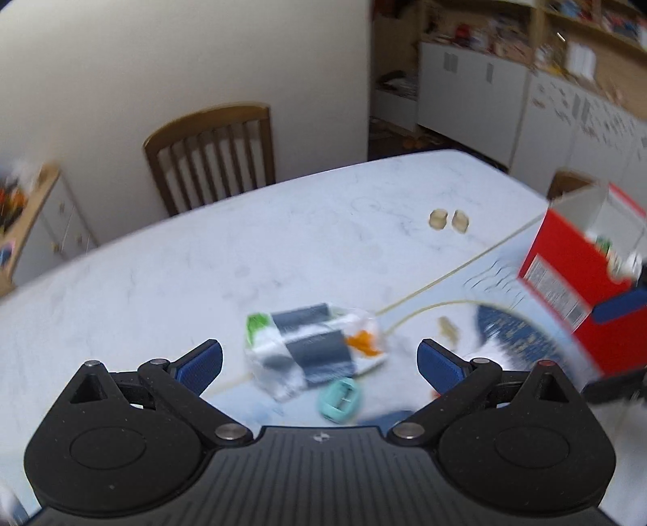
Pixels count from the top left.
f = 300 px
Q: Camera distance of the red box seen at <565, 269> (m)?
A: 0.253 m.
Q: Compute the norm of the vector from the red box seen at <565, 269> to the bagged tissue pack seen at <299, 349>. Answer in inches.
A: 11.5 in.
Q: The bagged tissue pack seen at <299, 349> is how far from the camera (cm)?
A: 23.0 cm.
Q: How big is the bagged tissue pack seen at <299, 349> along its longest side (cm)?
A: 10.8 cm.
